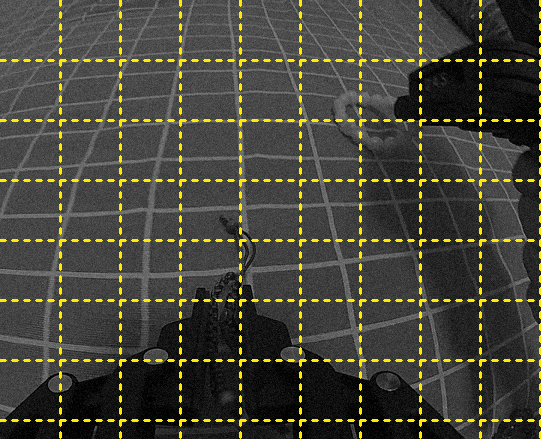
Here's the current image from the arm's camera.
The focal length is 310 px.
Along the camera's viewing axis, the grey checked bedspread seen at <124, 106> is 0.199 metres out.
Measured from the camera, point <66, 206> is 0.146 metres away.
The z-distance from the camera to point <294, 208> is 0.172 metres.
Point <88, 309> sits 0.120 metres from the camera.
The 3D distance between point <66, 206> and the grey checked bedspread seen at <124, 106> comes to 0.094 metres.
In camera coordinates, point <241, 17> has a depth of 0.324 metres.
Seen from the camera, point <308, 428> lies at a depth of 0.051 metres.
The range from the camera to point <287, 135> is 0.206 metres.
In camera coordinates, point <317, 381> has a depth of 0.065 metres.
